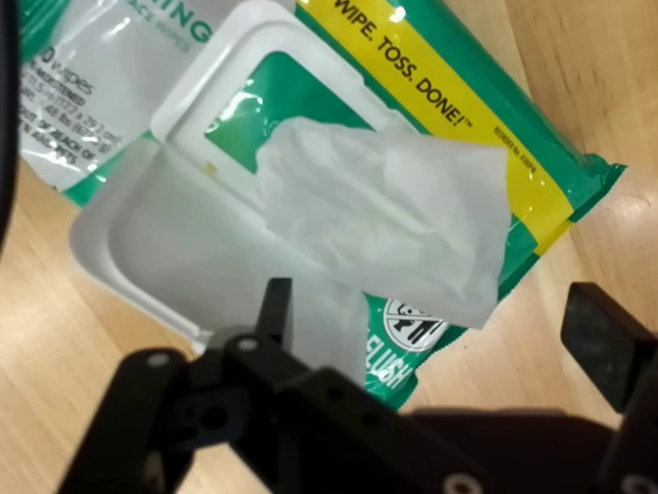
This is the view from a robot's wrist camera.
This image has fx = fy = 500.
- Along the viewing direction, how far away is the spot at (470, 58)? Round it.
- 19 cm
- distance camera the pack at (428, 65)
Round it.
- 18 cm
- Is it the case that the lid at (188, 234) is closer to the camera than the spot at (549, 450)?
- no
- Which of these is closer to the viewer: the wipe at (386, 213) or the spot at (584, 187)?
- the wipe at (386, 213)
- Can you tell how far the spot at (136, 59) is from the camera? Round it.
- 17 cm
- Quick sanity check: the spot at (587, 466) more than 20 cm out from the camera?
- no
